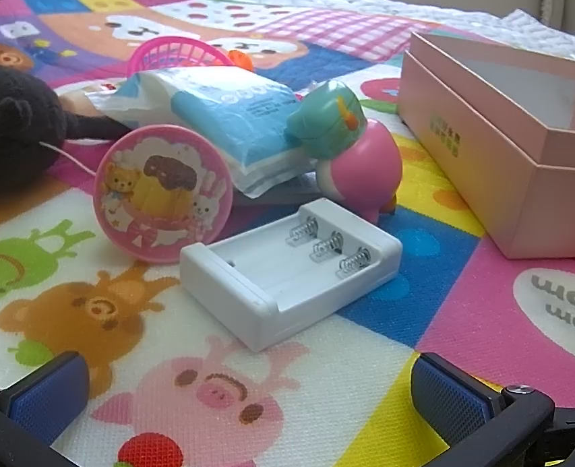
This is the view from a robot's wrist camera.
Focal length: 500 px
From where the picture was taken, pixel <104, 43> is about 20.9 inches away.
From where the picture was taken, pixel <546, 44> is about 36.1 inches away.
The distance from the camera to pixel <432, 234> is 9.3 inches.
Pixel <104, 43> lies at a distance from pixel <309, 385> of about 20.1 inches.
From the viewpoint of this photo, pixel <431, 207> is 10.2 inches away.
Of the pair pixel <309, 385> and pixel <297, 144>, the one farther out is pixel <297, 144>.
